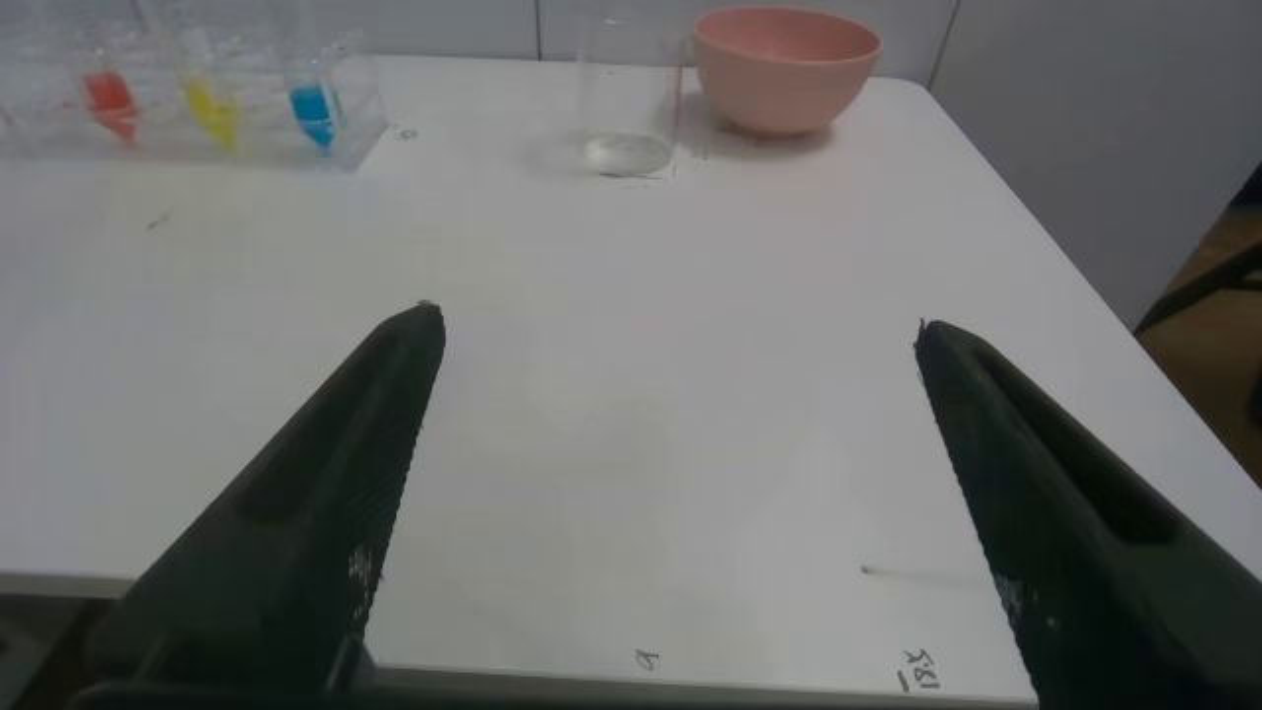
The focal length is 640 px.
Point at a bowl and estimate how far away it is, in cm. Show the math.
Location: (760, 66)
Opposite edges: (699, 71), (870, 71)
Size in pixels = 870 - 699 = 171 px
Real size ≈ 12.6 cm
Depth = focal length × real size / size in pixels = 640 × 12.6 / 171 = 47.2 cm
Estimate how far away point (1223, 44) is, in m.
0.62
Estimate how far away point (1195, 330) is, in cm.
134.6
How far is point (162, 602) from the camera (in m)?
0.06
